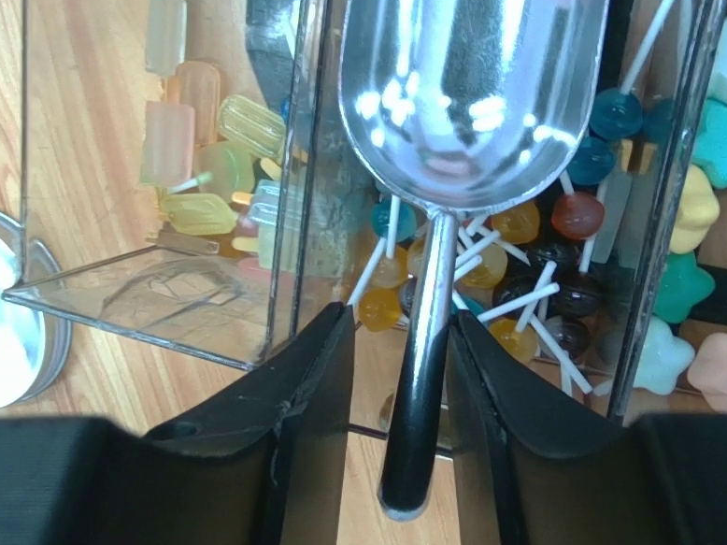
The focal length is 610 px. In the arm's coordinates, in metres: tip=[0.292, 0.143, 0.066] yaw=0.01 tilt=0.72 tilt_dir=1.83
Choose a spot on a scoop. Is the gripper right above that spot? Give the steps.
Scoop: at (468, 71)
Going straight down, the gripper lands at: (425, 286)
Gap right in the image ≈ 0.020 m
Gap up in the image ≈ 0.057 m
Image right, in the arm's axes = (cos(yaw), sin(yaw)) = (cos(0.01), sin(0.01)) = (1.000, 0.010)
Image up, in the arm's axes = (-sin(yaw), cos(yaw)) = (-0.010, 1.000)
Move = gap right · image right + gap up · image up = 0.020 · (1.000, 0.010) + 0.057 · (-0.010, 1.000) = (0.019, 0.057) m
New position = tip + move = (0.292, 0.143) + (0.019, 0.057) = (0.311, 0.200) m
Length of the move = √(0.019² + 0.057²) = 0.060 m
Lined up (within 0.02 m)? 0.060 ≥ 0.02, so no
